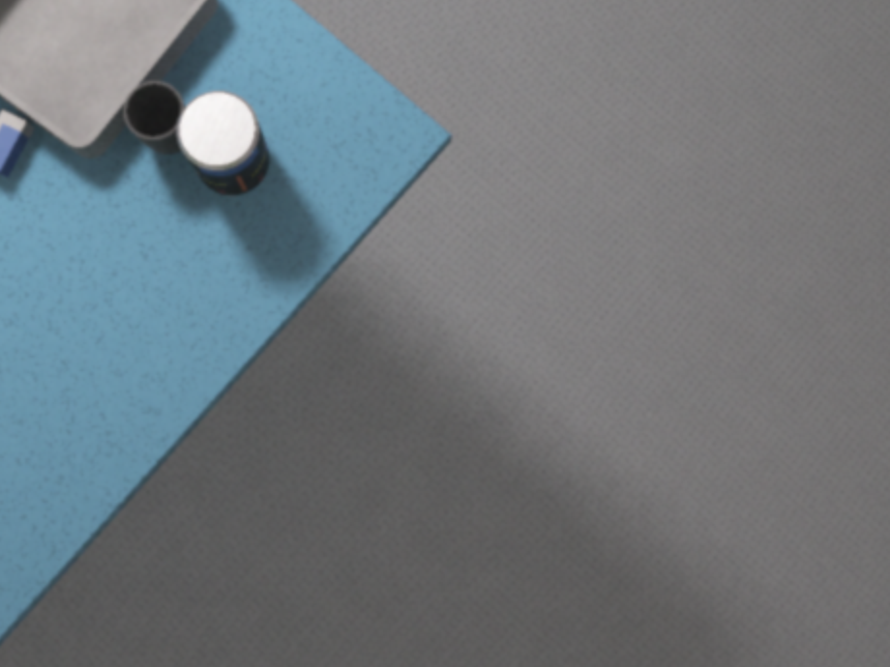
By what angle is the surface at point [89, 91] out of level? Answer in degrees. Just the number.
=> 0
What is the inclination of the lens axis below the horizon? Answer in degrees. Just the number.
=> 83
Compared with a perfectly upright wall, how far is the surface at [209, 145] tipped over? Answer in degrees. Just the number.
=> 90
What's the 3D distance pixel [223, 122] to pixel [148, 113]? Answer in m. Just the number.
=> 0.13
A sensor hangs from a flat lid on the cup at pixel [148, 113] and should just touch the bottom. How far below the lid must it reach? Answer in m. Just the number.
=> 0.07
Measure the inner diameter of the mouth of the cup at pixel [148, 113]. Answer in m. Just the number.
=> 0.05
